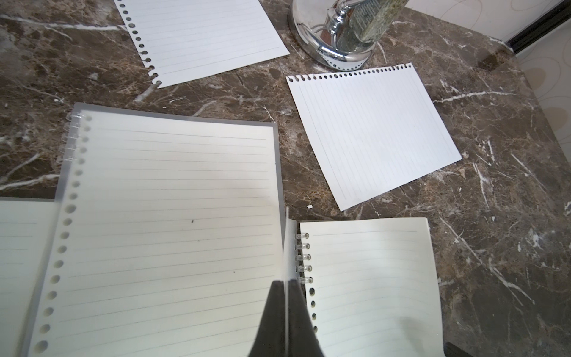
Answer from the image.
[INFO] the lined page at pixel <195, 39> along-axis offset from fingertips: 22.9 cm
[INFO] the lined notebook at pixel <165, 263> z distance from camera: 16.7 cm
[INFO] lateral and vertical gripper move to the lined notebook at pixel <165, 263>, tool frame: left by 9.8 cm; down by 4.7 cm
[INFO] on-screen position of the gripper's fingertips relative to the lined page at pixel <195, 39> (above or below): below
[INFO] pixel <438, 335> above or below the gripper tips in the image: below
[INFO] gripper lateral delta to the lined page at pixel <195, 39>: left by 10.8 cm
